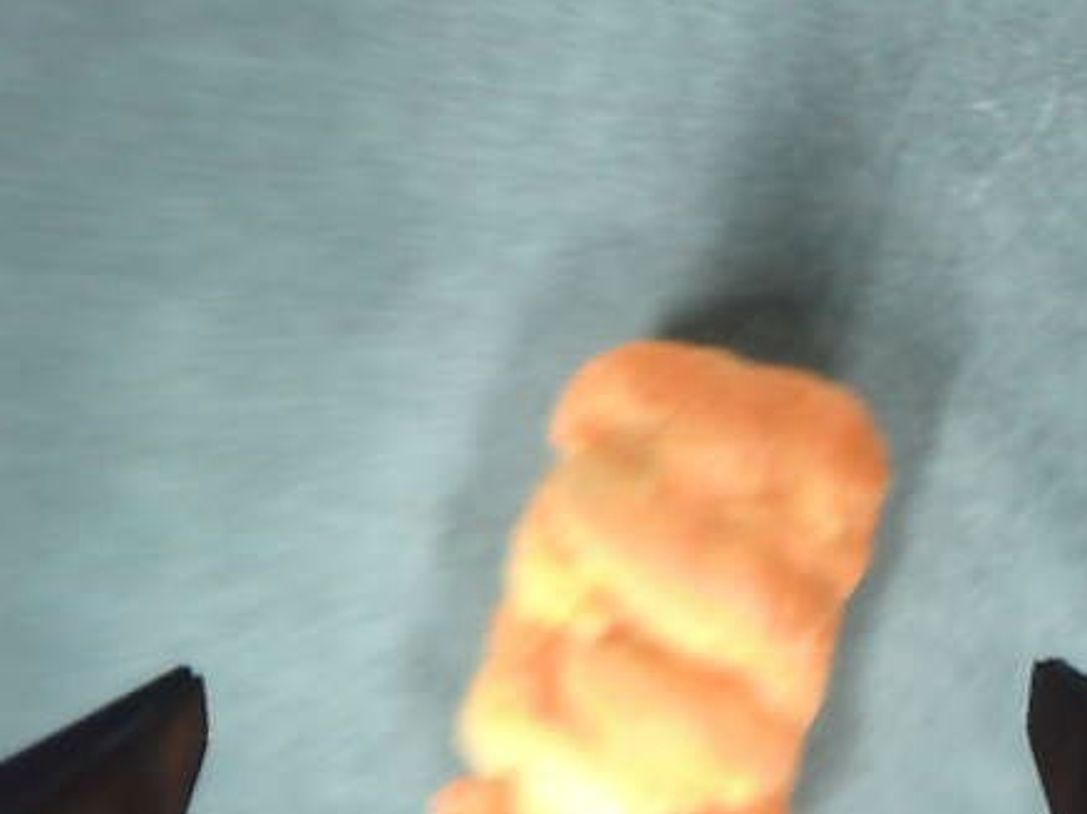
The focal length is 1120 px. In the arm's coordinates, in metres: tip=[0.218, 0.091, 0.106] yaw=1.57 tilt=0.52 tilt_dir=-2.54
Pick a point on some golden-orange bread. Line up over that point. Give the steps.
Golden-orange bread: at (691, 544)
Going straight down, the gripper lands at: (695, 655)
Offset right in the picture ≈ -0.001 m
Offset up in the picture ≈ 0.015 m
Picture right, in the arm's axes = (cos(yaw), sin(yaw)) = (cos(1.57), sin(1.57)) = (0.001, 1.000)
Picture up, in the arm's axes = (-sin(yaw), cos(yaw)) = (-1.000, 0.001)
Move = offset right * picture right + offset up * picture up = -0.001 * (0.001, 1.000) + 0.015 * (-1.000, 0.001) = (-0.015, -0.001) m
New position = tip + move = (0.218, 0.091) + (-0.015, -0.001) = (0.203, 0.090) m
Distance to move = sqrt((-0.015)^2 + (-0.001)^2) = 0.015 m
Lined up already (within 0.02 m)? 0.015 < 0.02, so yes
